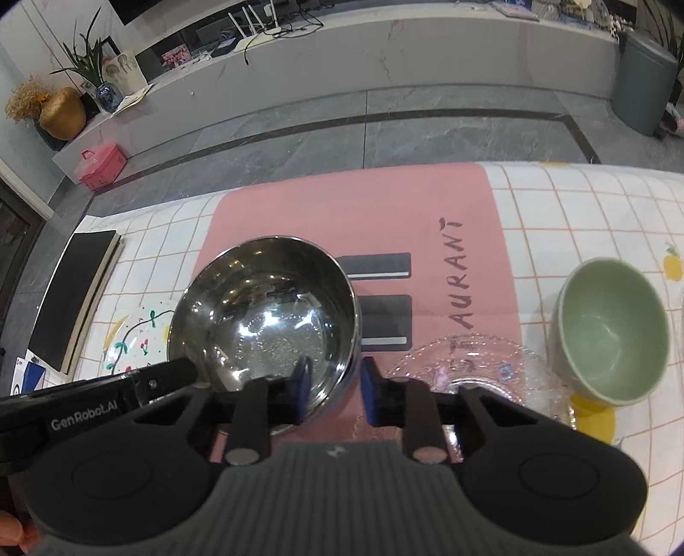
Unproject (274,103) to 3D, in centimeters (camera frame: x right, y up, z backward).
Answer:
(-27.3, 80.2, -121.5)

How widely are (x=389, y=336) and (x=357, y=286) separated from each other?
51 millimetres

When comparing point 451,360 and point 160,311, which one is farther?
point 160,311

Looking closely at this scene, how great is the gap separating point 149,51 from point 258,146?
39.64 inches

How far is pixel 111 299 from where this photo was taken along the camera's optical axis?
34.0cm

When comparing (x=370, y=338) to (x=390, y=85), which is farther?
(x=390, y=85)

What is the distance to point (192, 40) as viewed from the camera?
3.678 ft

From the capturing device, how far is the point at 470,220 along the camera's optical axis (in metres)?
0.27

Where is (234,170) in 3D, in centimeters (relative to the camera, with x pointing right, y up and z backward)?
(-37.5, 43.3, -108.2)

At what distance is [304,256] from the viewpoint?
185mm

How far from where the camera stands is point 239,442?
2.38 inches

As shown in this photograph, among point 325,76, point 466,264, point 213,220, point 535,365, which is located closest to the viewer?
point 535,365

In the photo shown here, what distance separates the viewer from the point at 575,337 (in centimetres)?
18.4

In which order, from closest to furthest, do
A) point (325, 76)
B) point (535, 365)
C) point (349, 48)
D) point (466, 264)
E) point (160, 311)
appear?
point (535, 365)
point (466, 264)
point (160, 311)
point (349, 48)
point (325, 76)

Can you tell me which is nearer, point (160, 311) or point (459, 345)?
point (459, 345)

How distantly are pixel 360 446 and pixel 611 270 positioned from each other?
0.21 m

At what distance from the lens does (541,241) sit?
0.780 feet

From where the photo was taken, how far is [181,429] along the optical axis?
62mm

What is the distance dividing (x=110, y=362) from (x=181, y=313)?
18.9 centimetres

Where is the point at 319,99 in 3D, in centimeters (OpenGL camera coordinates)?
(-7.1, 79.0, -118.3)

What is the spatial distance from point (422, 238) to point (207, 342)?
0.19 m

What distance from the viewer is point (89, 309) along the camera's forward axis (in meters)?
0.33

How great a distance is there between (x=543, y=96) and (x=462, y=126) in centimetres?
48.1
